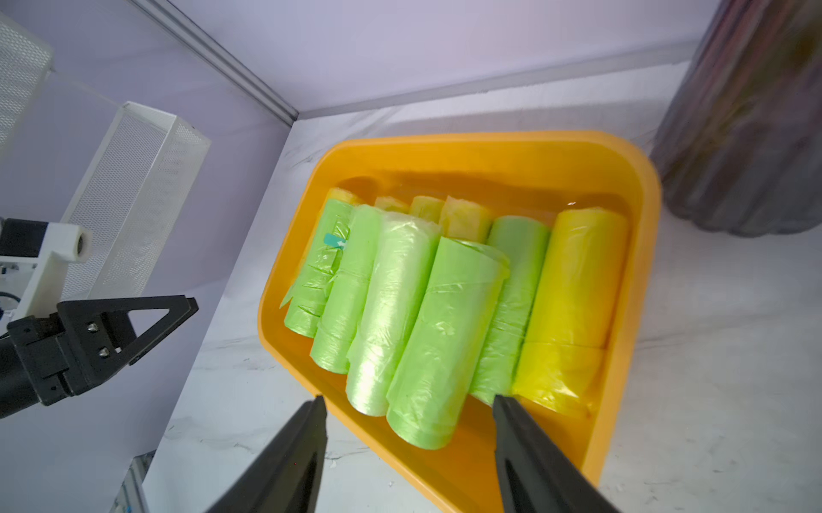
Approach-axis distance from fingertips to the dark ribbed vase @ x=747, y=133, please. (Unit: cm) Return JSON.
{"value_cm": 8.8}
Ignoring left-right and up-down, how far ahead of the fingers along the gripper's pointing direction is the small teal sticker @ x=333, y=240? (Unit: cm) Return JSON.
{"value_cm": 19.0}
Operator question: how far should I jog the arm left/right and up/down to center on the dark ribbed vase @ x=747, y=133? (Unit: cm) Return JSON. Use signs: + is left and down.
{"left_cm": -16.5, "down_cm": -7.3}
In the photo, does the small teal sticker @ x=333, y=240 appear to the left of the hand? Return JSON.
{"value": true}
